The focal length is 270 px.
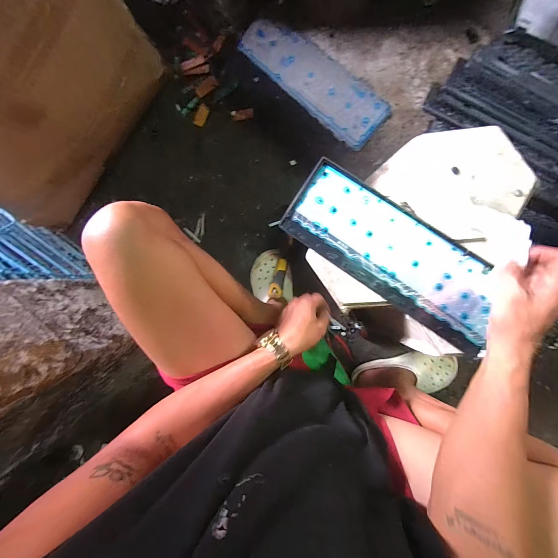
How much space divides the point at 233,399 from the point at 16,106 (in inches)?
22.63

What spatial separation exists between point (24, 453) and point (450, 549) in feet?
2.138

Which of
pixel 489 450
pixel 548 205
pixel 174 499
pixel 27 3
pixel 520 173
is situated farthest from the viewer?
pixel 548 205

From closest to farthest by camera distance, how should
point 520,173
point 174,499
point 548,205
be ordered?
point 174,499 → point 520,173 → point 548,205

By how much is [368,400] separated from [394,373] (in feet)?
0.572

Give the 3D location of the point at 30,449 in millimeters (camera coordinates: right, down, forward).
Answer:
(-440, 301, 474)

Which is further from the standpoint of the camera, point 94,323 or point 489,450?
point 94,323

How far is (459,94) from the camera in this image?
23.64 inches

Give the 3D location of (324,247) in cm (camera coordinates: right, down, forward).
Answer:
(8.3, -5.6, 48.4)

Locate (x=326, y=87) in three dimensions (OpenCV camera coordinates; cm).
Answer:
(12.3, -49.9, 69.6)

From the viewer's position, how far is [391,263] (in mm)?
470

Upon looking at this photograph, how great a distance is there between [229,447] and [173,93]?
33.58 inches

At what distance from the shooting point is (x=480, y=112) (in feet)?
1.959

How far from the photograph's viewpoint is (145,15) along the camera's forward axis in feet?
2.443

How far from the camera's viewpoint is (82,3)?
1.375 ft

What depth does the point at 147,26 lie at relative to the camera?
759 millimetres

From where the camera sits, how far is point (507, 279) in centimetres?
32.7

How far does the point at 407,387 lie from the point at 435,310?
0.764 ft

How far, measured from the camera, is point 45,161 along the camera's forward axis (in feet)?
1.833

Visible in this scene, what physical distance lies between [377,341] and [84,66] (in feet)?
2.787

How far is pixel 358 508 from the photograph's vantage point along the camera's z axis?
28.7 centimetres

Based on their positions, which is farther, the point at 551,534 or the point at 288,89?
the point at 288,89
